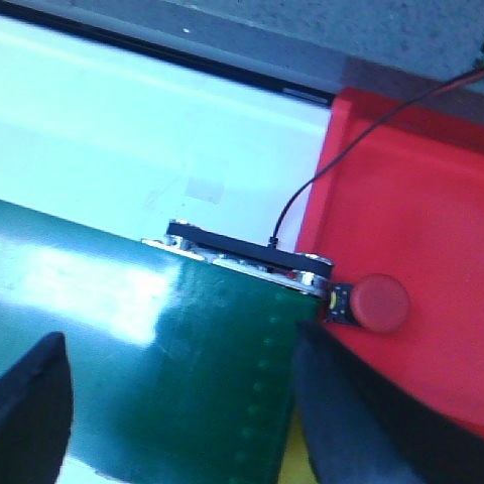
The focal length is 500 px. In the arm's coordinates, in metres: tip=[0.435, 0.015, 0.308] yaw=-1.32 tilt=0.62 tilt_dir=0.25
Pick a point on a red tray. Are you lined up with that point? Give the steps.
Red tray: at (409, 209)
Going straight down, the gripper lands at: (188, 364)
Offset right in the picture ~ 0.185 m
Offset up in the picture ~ 0.120 m
Picture right, in the arm's axes = (cos(yaw), sin(yaw)) = (cos(-1.32), sin(-1.32)) = (0.248, -0.969)
Picture up, in the arm's axes = (-sin(yaw), cos(yaw)) = (0.969, 0.248)
Move = offset right * picture right + offset up * picture up = 0.185 * (0.248, -0.969) + 0.120 * (0.969, 0.248) = (0.162, -0.150) m
Goal = tip + move = (0.435, 0.015) + (0.162, -0.150) = (0.597, -0.135) m
Length of the move = sqrt(0.162**2 + (-0.150)**2) = 0.221 m
Lined up (within 0.02 m)? 0.221 >= 0.02, so no
